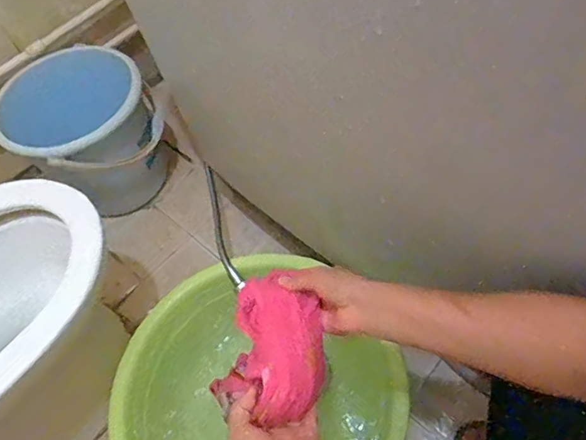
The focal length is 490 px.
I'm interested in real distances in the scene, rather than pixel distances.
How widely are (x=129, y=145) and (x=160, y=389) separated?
0.541 m

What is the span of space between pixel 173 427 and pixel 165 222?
0.535 meters

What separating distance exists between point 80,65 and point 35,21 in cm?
13.3

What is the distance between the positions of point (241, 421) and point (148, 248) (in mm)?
752

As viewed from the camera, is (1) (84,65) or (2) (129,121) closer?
(2) (129,121)

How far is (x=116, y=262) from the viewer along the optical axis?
115.3 centimetres

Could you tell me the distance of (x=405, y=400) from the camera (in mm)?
763

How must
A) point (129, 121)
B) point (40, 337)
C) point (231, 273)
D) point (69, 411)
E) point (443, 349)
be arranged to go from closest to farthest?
point (443, 349) → point (40, 337) → point (231, 273) → point (69, 411) → point (129, 121)

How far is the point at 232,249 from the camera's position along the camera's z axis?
1.153 metres

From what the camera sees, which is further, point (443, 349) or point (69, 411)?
point (69, 411)

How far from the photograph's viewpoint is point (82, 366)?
100.5cm

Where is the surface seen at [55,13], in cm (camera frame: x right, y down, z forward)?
(-55.5, -48.1, 116.4)

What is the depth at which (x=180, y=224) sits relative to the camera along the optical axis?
1210 mm

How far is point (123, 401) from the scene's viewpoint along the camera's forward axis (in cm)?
79.1

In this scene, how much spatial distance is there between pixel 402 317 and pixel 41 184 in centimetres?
61.5

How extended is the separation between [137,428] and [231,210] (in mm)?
555

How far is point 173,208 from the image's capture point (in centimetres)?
123.6

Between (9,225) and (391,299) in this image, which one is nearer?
(391,299)

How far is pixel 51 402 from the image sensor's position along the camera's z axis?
96.2cm

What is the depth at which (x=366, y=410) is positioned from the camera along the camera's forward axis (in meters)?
0.761

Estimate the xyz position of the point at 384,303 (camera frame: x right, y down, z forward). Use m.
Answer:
(0.093, 0.084, 0.501)

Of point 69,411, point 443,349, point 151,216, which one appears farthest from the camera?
point 151,216

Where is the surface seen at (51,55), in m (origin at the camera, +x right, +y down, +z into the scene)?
(-0.581, -0.395, 1.200)
